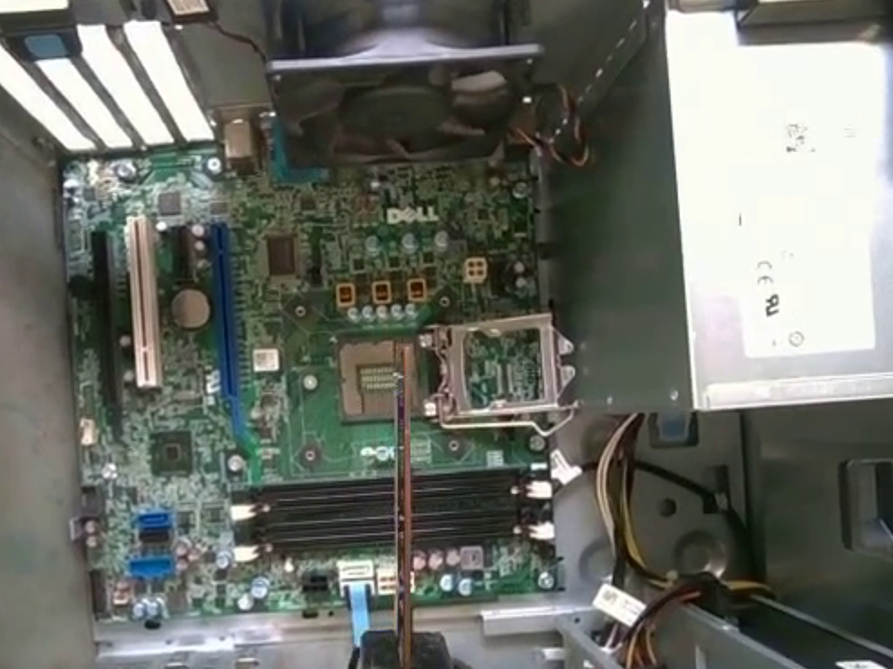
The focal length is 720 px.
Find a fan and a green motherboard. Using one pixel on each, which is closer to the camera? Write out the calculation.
Fan: pixel (418, 96), depth ≈ 26.1 cm
Green motherboard: pixel (270, 391), depth ≈ 37.3 cm
Comparison: 26.1 < 37.3
Closer: fan
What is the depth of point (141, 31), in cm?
26.2
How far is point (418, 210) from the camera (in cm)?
37.1
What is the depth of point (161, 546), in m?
0.372
